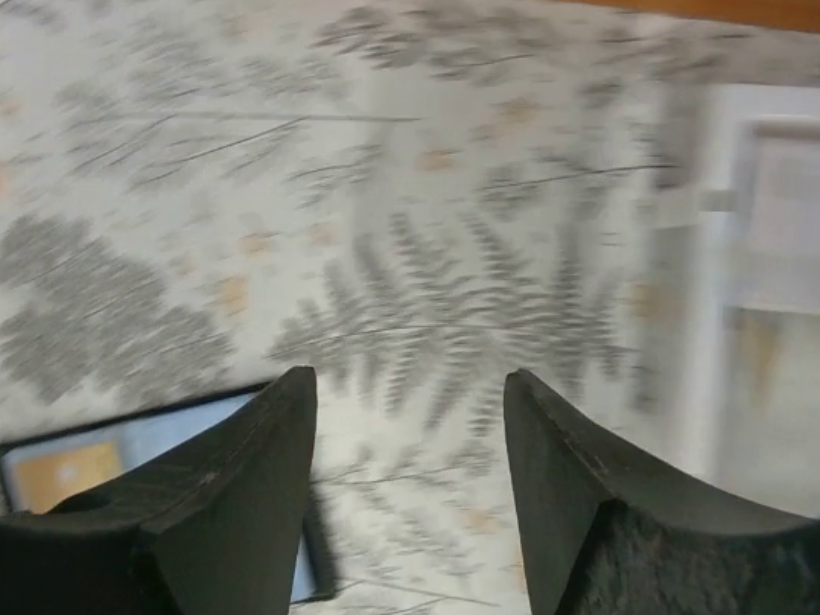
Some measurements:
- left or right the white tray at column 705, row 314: right
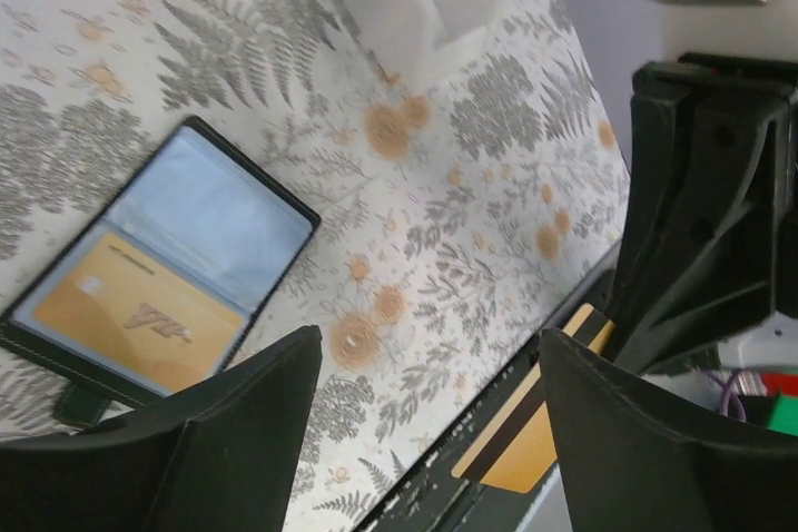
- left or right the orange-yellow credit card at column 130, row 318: left
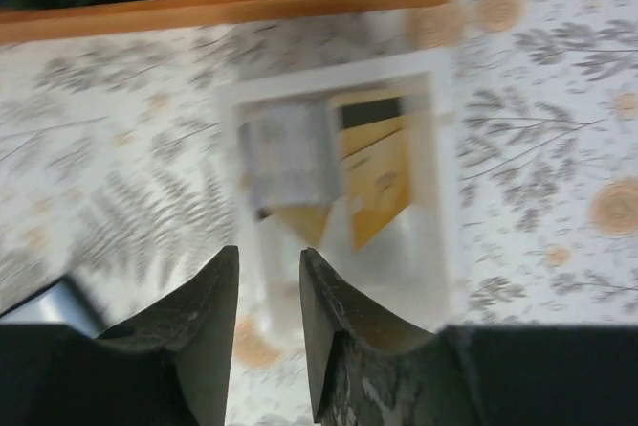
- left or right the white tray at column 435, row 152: right
